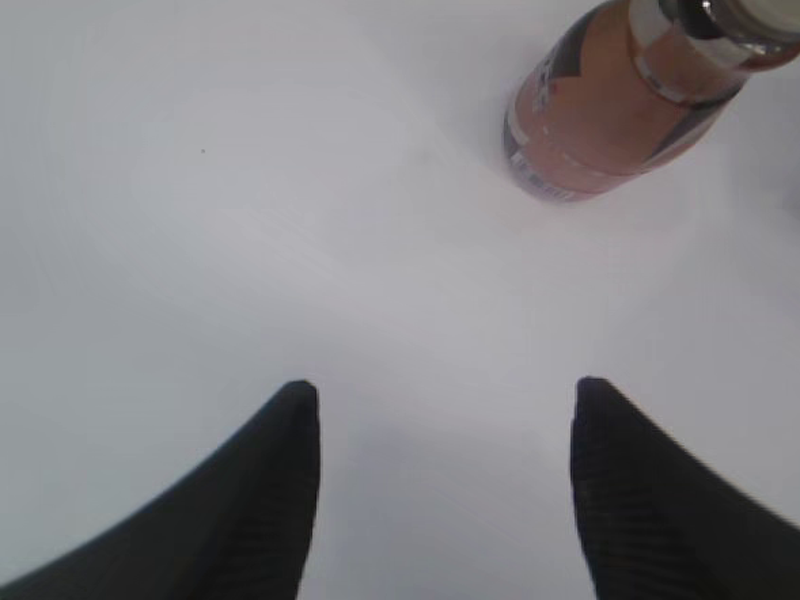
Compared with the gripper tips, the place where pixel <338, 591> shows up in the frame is lower.
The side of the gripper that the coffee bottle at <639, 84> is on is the right.
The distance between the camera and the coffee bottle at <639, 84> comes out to 18.5 cm.
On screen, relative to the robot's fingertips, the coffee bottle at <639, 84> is higher.
